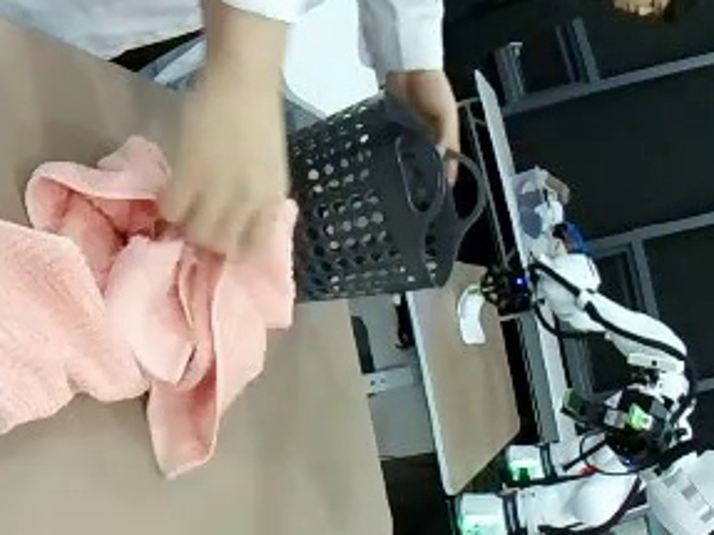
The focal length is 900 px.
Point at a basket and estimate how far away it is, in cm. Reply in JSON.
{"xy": [381, 230], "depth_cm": 94.1}
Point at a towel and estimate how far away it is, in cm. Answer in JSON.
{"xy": [93, 302], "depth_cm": 67.1}
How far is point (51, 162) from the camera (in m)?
0.689
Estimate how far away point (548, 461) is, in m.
2.830
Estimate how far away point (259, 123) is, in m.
0.622
